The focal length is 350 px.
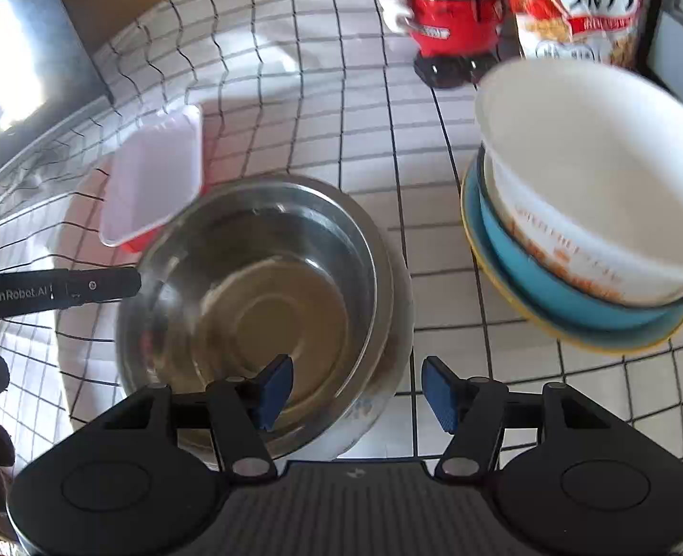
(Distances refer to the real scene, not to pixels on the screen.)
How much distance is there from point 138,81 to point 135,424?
46.2 centimetres

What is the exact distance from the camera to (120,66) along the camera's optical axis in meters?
0.33

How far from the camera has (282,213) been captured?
0.675ft

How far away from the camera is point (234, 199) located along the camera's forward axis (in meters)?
0.22

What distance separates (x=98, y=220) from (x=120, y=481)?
36.4 centimetres

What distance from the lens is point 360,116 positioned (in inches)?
12.65

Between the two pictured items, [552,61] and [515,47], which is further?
[515,47]

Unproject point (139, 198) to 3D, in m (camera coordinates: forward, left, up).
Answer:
(0.335, 0.220, 0.086)

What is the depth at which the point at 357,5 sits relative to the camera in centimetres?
31.7

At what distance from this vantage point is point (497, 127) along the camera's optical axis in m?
0.13

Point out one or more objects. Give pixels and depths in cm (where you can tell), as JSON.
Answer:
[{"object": "white bowl", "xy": [604, 171]}, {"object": "white rectangular tray", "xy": [151, 176], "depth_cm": 34.8}, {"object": "steel bowl", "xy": [261, 300]}, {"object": "red cereal bag", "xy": [585, 5]}, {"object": "yellow plate", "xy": [489, 262], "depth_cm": 15.7}, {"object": "blue bowl", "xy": [580, 300], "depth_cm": 12.1}]

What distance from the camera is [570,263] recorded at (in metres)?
0.12

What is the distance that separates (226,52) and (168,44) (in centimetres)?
8.4

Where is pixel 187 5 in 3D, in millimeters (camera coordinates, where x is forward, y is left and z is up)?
(299, 187, 320)

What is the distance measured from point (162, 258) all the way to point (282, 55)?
0.26 meters

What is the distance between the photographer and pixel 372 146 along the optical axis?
0.30 meters

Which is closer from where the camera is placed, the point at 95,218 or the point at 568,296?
the point at 568,296

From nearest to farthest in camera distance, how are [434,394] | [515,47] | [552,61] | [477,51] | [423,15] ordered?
[434,394] < [552,61] < [423,15] < [477,51] < [515,47]
